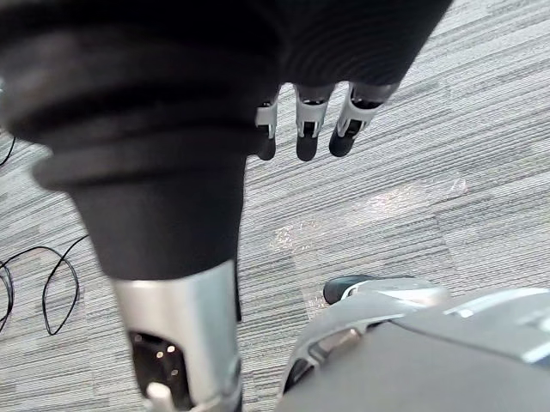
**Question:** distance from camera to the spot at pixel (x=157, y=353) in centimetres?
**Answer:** 7.5

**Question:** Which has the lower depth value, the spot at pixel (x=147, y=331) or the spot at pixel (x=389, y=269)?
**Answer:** spot at pixel (x=147, y=331)

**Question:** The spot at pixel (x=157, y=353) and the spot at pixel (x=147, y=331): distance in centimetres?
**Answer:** 0.7

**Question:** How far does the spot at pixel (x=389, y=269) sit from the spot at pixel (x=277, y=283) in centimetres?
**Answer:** 24.1

